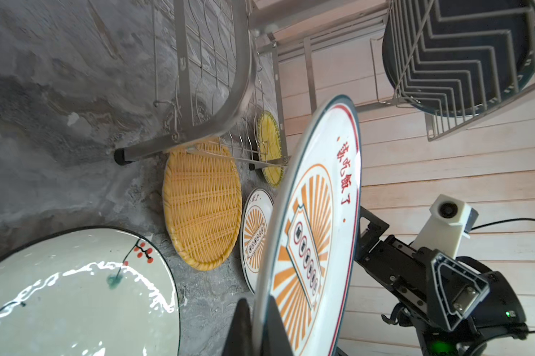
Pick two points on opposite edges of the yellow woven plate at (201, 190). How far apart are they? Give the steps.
True span ≈ 14.3 cm
Opposite edges: (192, 267), (208, 156)
Apparent span = √((208 − 192)² + (267 − 156)²) = 112 px
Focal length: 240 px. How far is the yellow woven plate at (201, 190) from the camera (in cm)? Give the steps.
Distance from the camera = focal length × true span ÷ apparent span = 240 × 14.3 ÷ 112 = 30.6 cm
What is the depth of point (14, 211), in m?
0.163
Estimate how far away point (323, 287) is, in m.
0.189
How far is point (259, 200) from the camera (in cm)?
51.4
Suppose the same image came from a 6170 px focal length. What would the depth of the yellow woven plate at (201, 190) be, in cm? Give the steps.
Distance from the camera = focal length × true span ÷ apparent span = 6170 × 14.3 ÷ 112 = 787.8 cm
